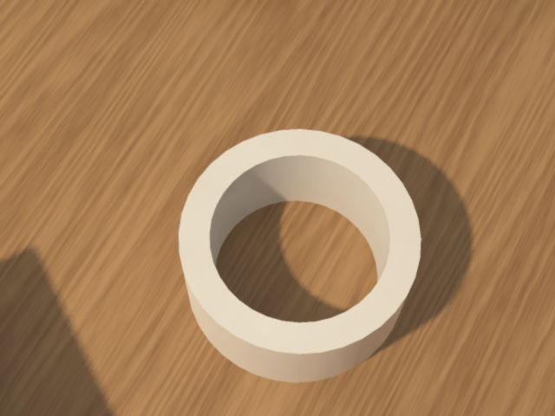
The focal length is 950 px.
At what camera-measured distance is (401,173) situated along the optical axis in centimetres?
46.4

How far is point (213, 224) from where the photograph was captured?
1.345ft

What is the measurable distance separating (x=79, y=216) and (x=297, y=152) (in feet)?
0.374

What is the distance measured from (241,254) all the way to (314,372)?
71 millimetres

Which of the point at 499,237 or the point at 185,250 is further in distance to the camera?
the point at 499,237

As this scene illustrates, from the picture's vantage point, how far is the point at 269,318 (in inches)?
15.07

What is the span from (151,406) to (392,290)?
0.119 m

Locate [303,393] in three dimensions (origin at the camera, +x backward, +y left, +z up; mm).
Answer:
(-419, -11, -82)

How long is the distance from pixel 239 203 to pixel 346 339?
0.292 ft

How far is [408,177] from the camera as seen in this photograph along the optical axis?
0.463 metres

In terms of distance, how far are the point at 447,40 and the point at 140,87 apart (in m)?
0.162

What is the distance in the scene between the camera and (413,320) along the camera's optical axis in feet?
1.422

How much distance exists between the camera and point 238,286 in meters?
0.439

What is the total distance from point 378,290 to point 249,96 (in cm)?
14.1

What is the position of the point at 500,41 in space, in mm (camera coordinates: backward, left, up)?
(-496, -117, 87)

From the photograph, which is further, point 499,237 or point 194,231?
point 499,237

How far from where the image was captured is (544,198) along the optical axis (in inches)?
18.09

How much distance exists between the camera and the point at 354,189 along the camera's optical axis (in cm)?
42.3

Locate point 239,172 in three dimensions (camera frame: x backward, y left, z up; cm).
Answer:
(-40.9, 1.6, 1.6)

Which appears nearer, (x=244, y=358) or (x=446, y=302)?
(x=244, y=358)

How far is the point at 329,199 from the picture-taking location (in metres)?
0.448
